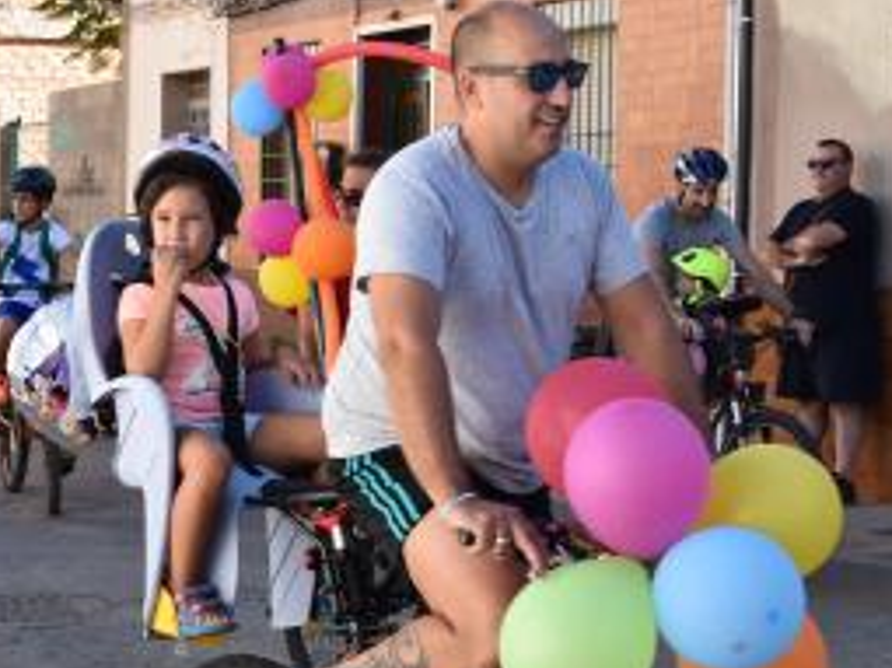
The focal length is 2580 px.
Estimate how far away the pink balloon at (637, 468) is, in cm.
371.9
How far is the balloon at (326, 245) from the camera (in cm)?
836.7
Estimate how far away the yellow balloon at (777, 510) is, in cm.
386.3
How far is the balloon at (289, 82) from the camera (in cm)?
918.0
